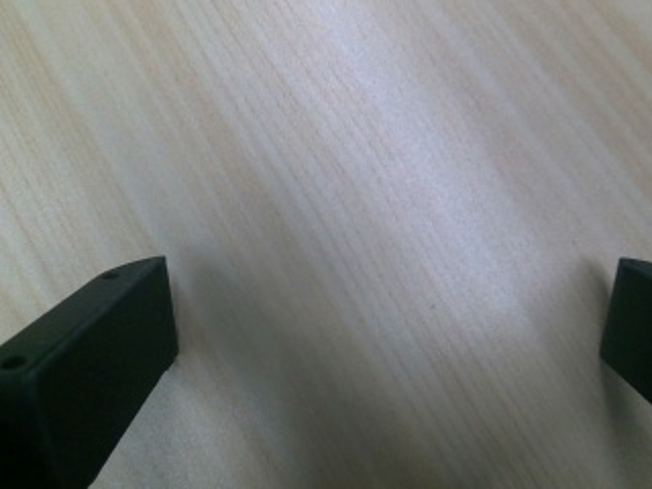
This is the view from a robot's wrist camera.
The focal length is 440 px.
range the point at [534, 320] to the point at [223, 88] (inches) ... 4.5
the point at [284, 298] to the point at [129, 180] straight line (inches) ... 2.2
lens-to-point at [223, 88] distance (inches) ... 5.2
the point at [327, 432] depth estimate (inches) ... 4.8
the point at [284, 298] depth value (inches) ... 5.0
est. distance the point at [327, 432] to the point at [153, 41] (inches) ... 4.9
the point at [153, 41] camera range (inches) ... 5.3
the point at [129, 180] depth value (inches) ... 5.2
